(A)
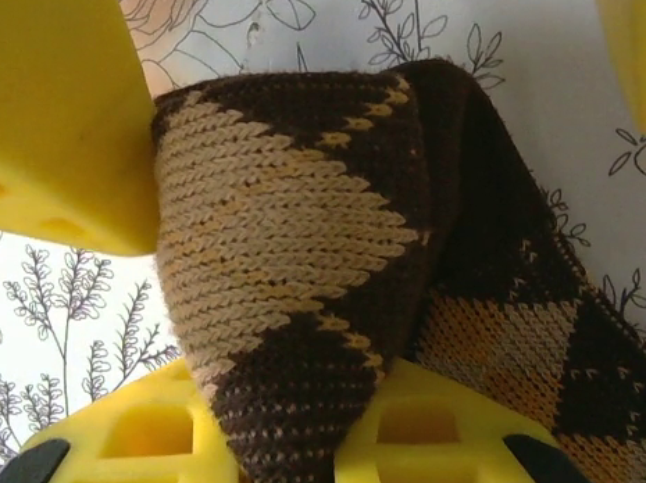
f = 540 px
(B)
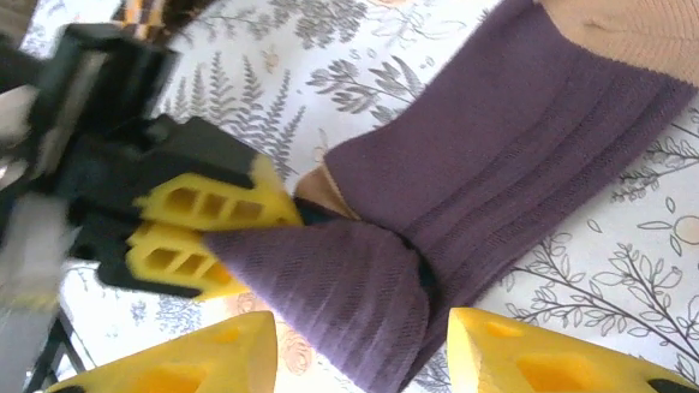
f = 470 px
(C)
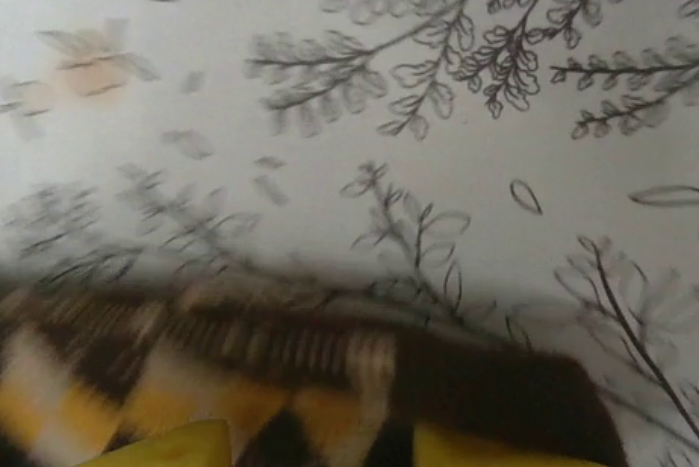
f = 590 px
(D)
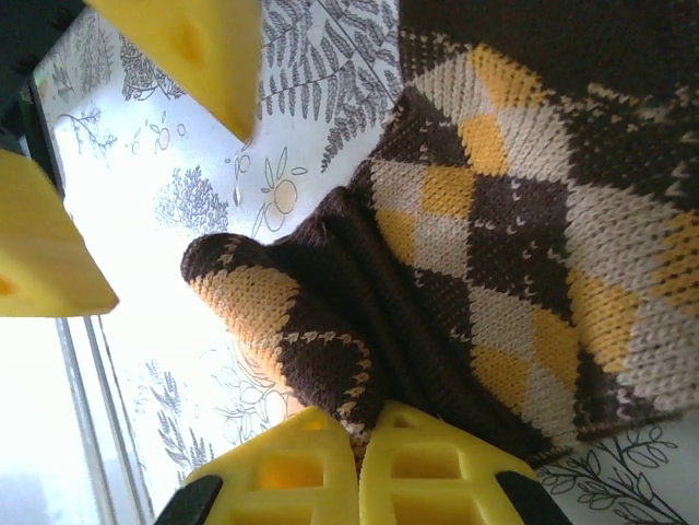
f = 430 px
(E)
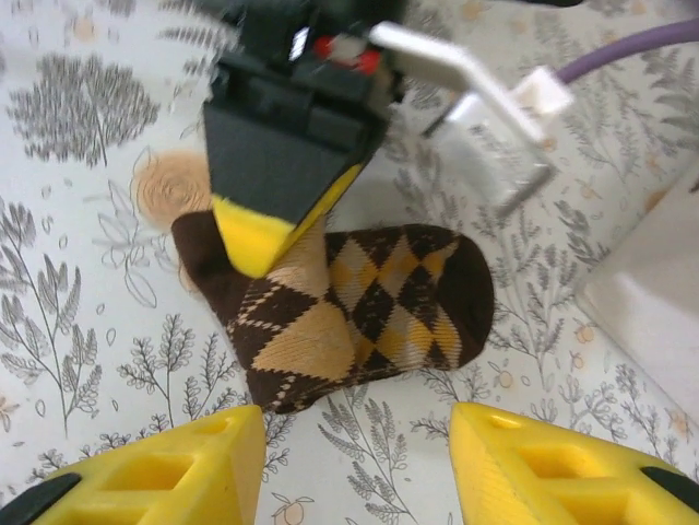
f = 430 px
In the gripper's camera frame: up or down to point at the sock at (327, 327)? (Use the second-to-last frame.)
As shown by the wrist cam, the gripper reaches the sock at (327, 327) in aim by moving up.
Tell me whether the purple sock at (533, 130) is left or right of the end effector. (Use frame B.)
In the photo, the purple sock at (533, 130) is found to the right of the gripper.
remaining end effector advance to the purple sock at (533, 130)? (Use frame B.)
Along the tool axis, the purple sock at (533, 130) sits beyond the tool tip by 84 millimeters.
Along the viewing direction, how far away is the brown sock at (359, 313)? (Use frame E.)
Measured from the camera, the brown sock at (359, 313) is 208 millimeters away.
